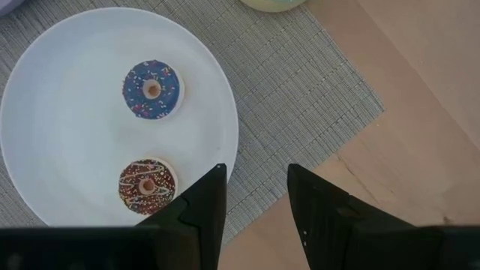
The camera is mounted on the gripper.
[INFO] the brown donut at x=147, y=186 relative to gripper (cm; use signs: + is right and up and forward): [-8.5, -5.1, 7.3]
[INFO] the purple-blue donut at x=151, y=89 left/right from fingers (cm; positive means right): -8.0
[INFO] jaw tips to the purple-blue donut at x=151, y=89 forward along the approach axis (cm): 9.6
